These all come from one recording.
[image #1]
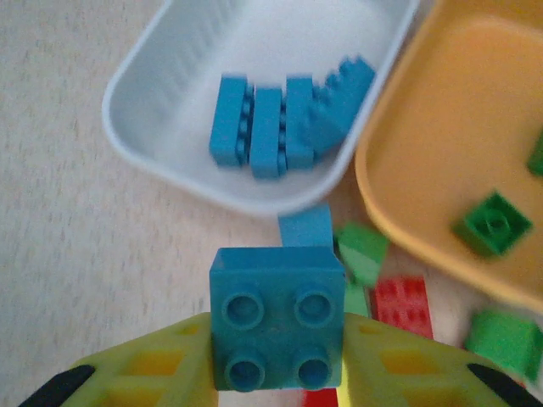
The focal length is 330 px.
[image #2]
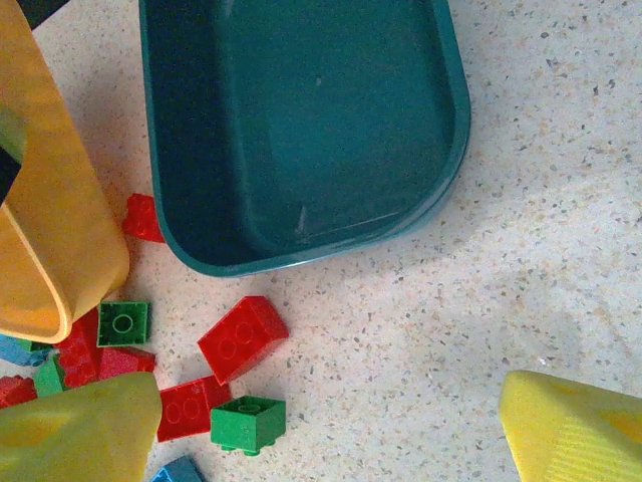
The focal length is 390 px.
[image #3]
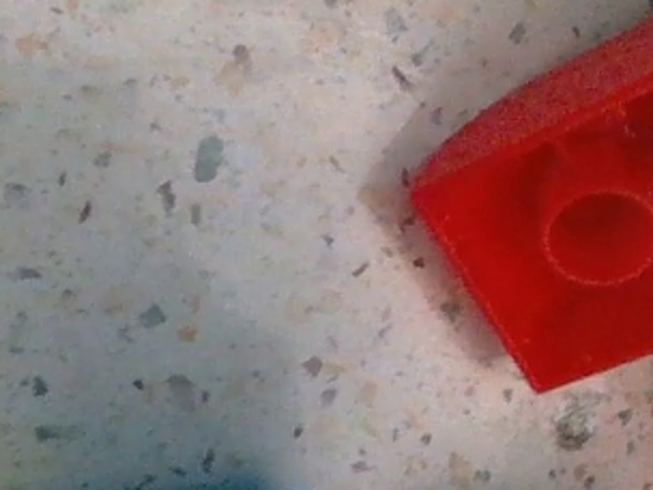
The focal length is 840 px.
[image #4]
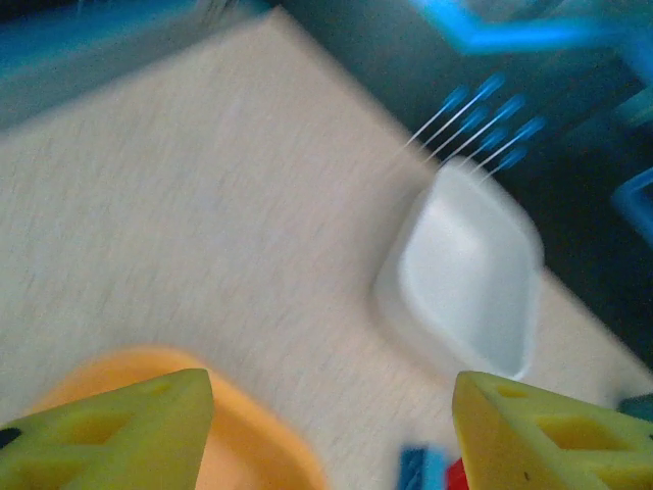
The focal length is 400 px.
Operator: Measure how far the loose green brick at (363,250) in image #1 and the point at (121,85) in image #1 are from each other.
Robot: 19.0 cm
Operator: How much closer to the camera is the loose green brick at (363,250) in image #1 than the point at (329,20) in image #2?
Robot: 4.5 cm
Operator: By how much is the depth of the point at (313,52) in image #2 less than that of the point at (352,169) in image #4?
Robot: 21.2 cm
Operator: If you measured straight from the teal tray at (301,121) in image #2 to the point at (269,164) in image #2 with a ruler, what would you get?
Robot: 3.5 cm
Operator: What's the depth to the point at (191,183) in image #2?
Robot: 23.1 cm
